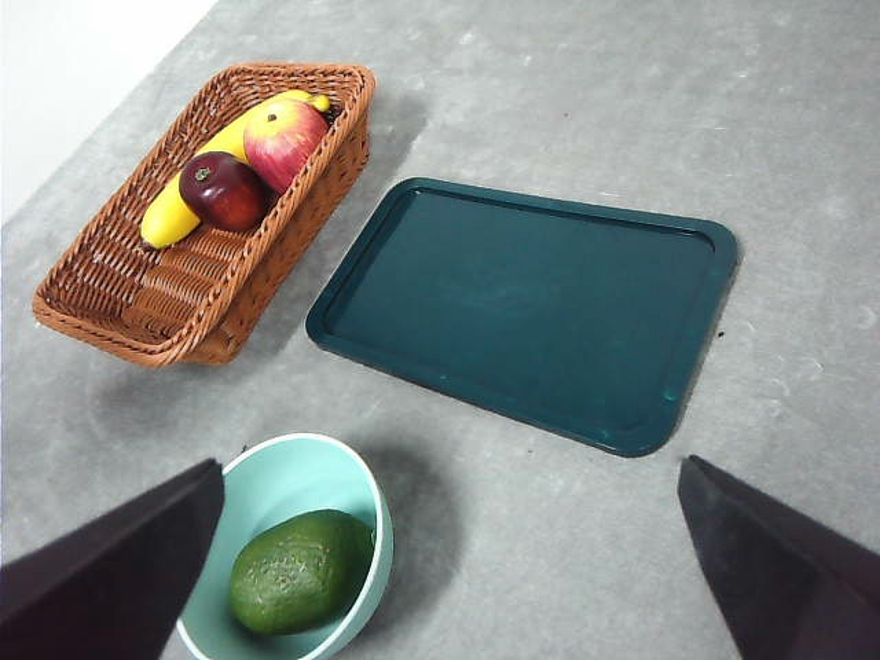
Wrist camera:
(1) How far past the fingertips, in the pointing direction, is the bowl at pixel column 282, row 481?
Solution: 20.3 cm.
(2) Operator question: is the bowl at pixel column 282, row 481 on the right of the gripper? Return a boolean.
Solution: False
